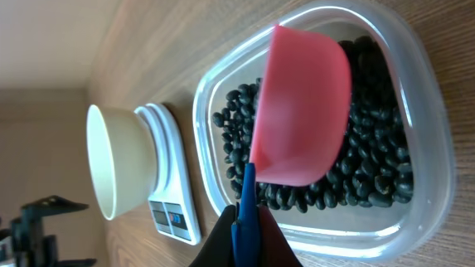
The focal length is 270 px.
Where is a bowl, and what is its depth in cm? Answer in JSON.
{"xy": [122, 154], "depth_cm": 33.5}
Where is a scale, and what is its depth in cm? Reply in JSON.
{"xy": [170, 199], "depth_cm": 40.4}
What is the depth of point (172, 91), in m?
0.41
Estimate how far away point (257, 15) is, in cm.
25.1
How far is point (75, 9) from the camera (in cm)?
57.1
